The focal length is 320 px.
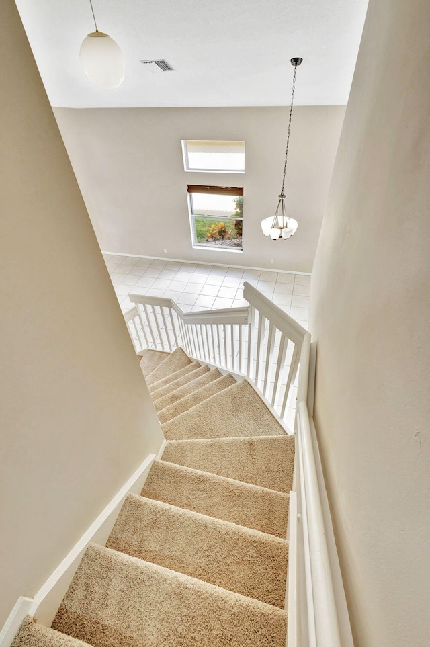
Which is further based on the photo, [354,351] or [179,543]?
[179,543]

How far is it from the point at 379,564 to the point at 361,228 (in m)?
0.91

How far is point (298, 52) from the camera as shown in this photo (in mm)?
2771

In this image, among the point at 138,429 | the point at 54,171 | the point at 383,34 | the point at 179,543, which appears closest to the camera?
the point at 54,171

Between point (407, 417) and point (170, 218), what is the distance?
6599 millimetres

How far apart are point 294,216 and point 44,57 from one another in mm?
4127

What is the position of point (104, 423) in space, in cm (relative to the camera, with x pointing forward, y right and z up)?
(126, -43, -39)

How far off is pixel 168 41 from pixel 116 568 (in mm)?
3492

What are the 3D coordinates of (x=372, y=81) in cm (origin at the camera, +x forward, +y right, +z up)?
(119, 58, 89)

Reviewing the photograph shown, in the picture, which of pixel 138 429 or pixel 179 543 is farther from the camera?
pixel 138 429

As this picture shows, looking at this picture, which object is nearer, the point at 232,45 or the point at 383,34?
the point at 383,34

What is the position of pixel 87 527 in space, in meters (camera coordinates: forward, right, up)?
(1.23, -0.48, -0.78)

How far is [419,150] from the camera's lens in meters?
0.60

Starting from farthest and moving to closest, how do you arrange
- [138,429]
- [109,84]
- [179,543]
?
1. [109,84]
2. [138,429]
3. [179,543]

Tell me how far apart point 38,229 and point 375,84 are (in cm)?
120

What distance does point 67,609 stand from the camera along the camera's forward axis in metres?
1.07

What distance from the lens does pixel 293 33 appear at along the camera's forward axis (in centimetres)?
244

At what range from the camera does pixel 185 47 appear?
2.74 metres

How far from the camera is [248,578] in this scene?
1.17 meters

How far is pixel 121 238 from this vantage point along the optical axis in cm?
726

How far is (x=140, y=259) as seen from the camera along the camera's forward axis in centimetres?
739

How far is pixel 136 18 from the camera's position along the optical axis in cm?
233

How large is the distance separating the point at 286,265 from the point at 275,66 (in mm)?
3720
